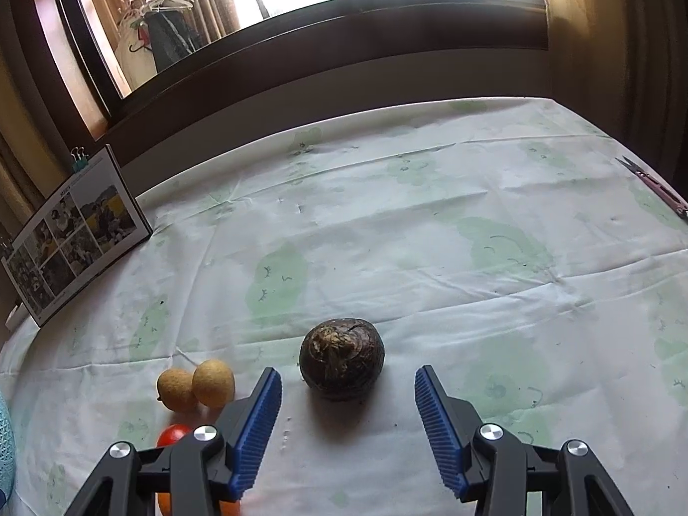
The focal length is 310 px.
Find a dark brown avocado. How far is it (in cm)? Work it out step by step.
Position in the image: (343, 358)
Opposite edges: (298, 359), (384, 359)
Size in pixels = 384 - 298 = 86 px
True size ≈ 3.8 cm
Distance from the camera = focal length × true size / size in pixels = 310 × 3.8 / 86 = 13.7 cm
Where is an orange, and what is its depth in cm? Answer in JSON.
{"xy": [228, 514], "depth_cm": 10.0}
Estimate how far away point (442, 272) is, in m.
0.174
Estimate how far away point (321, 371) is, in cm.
12.7
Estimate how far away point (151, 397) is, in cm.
17.1
